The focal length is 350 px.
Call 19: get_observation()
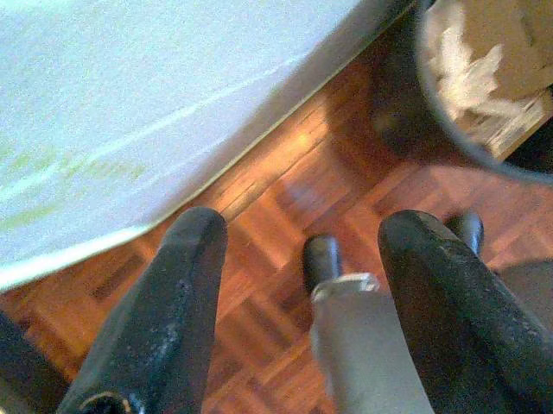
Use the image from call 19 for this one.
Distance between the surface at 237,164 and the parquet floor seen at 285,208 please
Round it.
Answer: 5 in.
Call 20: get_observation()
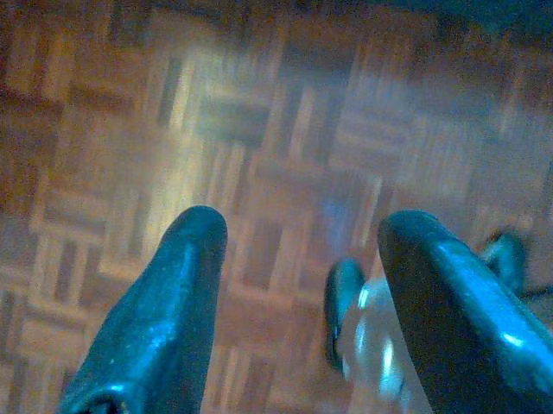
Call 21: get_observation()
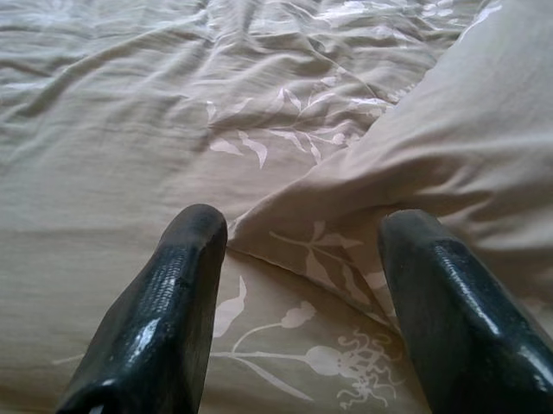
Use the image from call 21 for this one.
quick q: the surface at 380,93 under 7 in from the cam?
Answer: No.
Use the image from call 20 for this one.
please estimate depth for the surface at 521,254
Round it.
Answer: 23 in.
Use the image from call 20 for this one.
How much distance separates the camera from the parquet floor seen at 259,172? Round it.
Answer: 25 in.
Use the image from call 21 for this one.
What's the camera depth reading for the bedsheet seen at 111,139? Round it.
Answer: 13 in.
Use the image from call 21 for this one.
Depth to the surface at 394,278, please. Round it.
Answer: 4 in.
